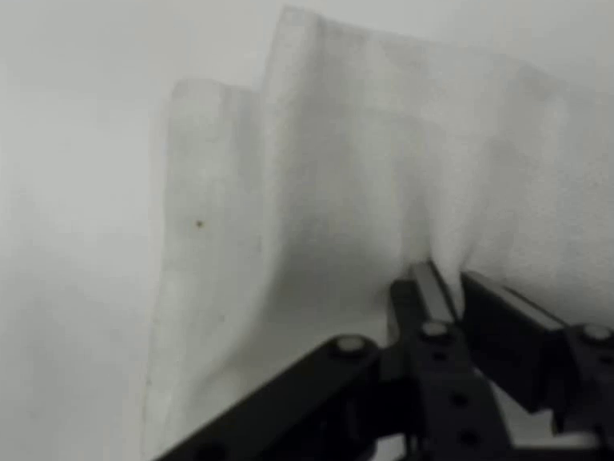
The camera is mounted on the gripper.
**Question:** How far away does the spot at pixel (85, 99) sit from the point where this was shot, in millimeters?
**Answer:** The camera is 206 mm from the spot at pixel (85, 99).

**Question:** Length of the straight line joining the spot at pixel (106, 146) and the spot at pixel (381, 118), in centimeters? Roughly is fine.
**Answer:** Close to 10 cm.

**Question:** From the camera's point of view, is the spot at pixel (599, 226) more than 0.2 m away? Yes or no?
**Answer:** no

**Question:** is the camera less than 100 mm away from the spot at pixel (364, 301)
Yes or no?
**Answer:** no

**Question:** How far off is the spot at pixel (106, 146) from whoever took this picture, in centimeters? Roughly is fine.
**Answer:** 21 cm.

